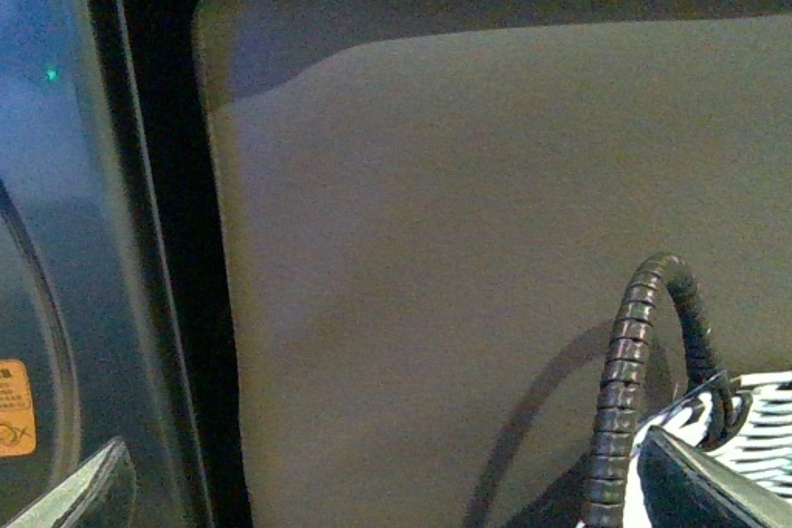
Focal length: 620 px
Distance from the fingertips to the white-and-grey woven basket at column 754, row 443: 10.9 in.
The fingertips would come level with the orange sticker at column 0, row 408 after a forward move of 6.5 in.
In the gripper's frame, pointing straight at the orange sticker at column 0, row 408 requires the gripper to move down.
